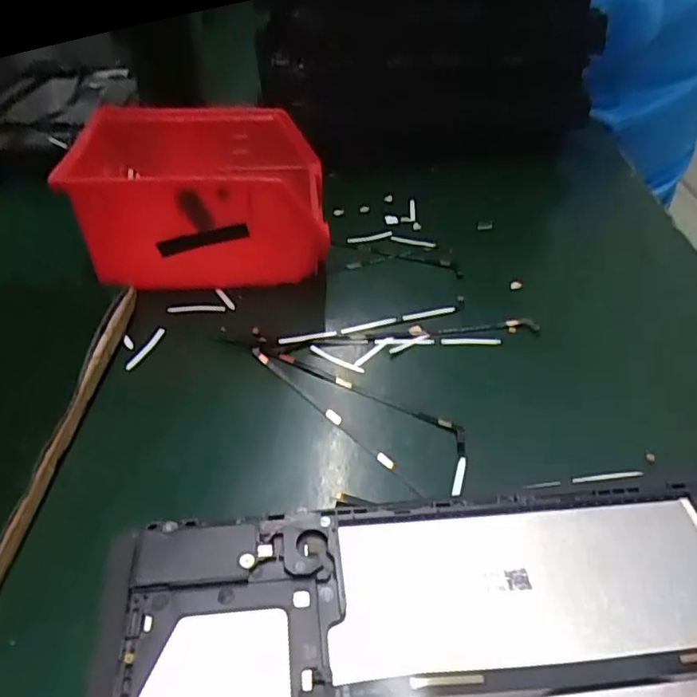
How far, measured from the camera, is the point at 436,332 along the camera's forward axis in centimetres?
33.0

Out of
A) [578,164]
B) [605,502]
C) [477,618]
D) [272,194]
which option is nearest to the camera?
[477,618]

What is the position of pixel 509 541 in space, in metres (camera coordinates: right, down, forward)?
(0.056, 0.067, 0.209)

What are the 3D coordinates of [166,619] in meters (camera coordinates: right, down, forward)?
(-0.055, 0.082, 0.182)

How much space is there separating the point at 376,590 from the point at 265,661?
4.0 centimetres

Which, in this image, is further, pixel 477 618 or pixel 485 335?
pixel 485 335

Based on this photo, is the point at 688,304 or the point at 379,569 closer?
the point at 379,569

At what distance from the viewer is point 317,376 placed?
0.304 m

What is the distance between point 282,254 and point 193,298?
0.194 feet

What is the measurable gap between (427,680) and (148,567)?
0.092m

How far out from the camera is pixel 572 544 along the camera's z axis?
8.21 inches

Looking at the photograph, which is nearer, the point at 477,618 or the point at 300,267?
the point at 477,618

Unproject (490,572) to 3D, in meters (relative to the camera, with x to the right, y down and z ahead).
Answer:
(0.047, 0.074, 0.199)

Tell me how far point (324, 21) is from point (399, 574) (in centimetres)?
38.4

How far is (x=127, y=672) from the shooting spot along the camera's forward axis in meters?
0.170

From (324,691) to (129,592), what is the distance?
0.221 ft

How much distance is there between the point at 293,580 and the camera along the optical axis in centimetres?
19.2

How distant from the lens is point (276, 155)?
0.411 meters

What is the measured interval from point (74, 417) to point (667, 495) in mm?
244

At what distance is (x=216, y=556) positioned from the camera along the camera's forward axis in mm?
195

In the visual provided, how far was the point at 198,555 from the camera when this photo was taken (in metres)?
0.195

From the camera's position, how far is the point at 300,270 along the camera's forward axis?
0.352 metres

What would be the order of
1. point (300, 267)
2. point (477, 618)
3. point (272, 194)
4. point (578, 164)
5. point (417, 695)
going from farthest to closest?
point (578, 164), point (300, 267), point (272, 194), point (477, 618), point (417, 695)
